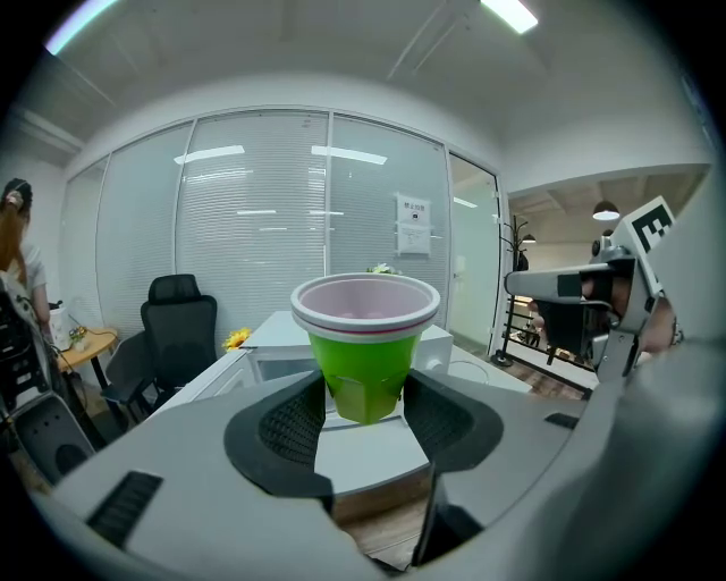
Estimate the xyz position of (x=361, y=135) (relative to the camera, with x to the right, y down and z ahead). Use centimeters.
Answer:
(0.0, -123.8, 113.1)

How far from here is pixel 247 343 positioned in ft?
1.02

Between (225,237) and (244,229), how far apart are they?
148 mm

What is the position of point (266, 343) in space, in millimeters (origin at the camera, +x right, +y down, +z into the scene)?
(-196, 116, 318)

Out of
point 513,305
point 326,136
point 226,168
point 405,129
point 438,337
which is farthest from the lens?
point 513,305

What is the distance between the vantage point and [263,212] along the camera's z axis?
1.01 m

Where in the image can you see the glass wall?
(262, 226)

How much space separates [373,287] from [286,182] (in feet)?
4.25

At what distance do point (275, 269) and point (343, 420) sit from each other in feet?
3.29

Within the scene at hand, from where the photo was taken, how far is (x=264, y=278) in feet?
3.51

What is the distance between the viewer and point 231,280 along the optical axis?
1.00 meters

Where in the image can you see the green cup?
(366,339)

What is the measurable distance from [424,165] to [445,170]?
0.25m

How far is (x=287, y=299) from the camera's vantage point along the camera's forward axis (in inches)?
44.50

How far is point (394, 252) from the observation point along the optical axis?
132.7 cm

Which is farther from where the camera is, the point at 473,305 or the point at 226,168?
the point at 473,305

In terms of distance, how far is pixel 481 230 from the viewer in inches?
65.06

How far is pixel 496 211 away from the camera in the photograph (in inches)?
67.59
